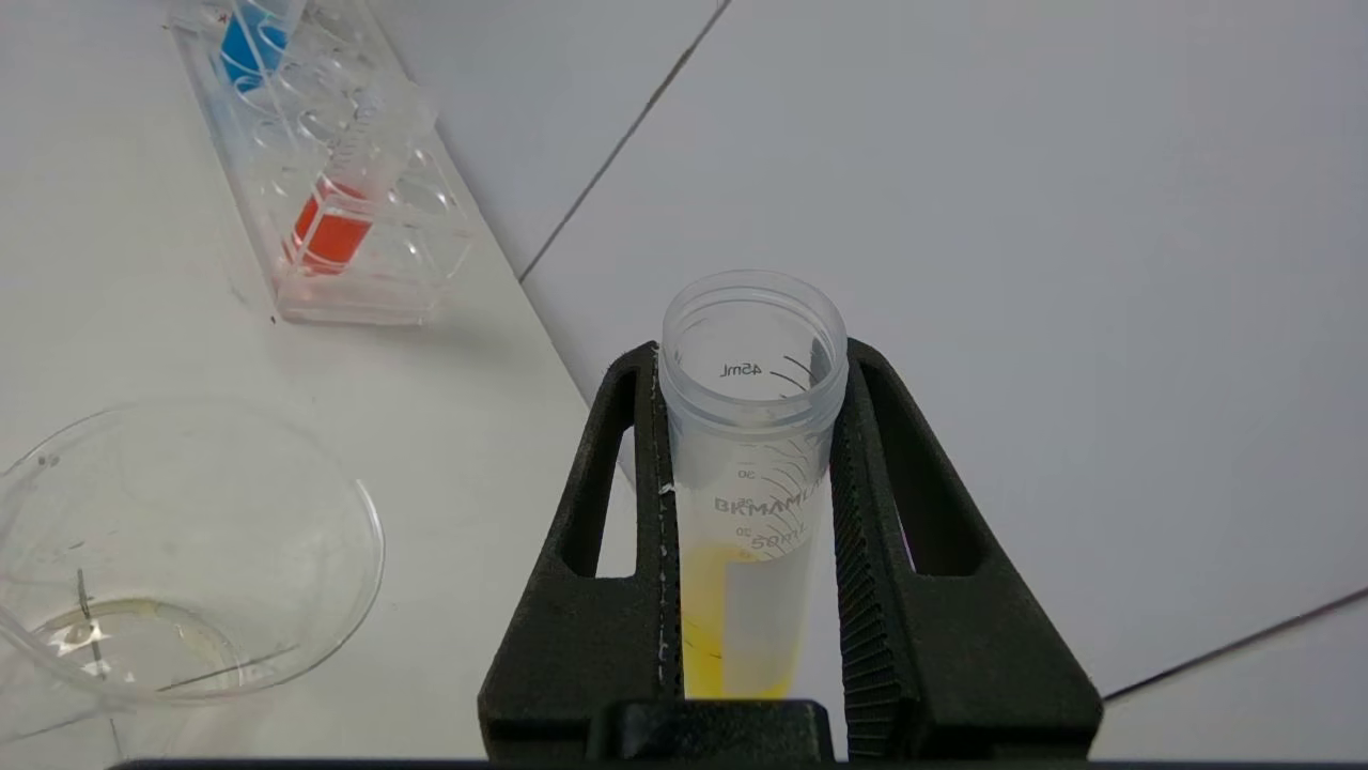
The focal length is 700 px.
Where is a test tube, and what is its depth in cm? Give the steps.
Position in the image: (397, 116)
Endpoints: (301, 263), (412, 82)
Size in the image = √((412 − 301)² + (263 − 82)²) = 212 px
True size ≈ 10.1 cm
Depth = focal length × true size / size in the image = 700 × 10.1 / 212 = 33.3 cm
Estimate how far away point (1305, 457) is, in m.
0.255
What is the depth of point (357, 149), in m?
0.312
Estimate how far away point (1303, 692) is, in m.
0.258
